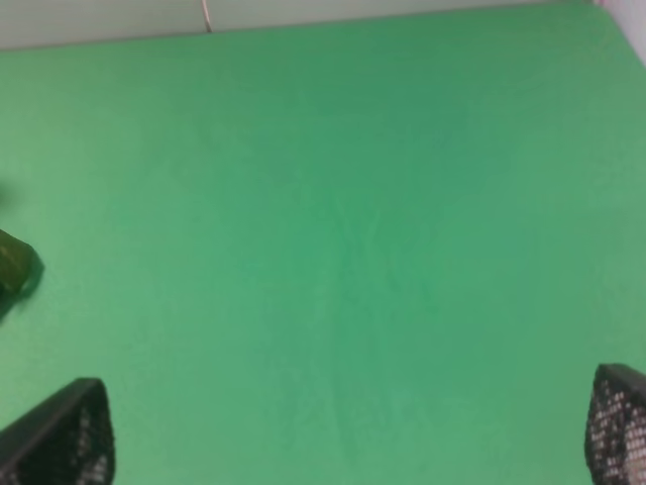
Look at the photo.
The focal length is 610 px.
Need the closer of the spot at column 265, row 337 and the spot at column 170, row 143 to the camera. the spot at column 265, row 337
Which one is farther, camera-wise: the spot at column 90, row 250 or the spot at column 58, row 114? the spot at column 58, row 114
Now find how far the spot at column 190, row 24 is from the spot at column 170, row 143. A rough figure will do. 17 cm
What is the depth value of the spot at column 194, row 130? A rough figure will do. 52 cm
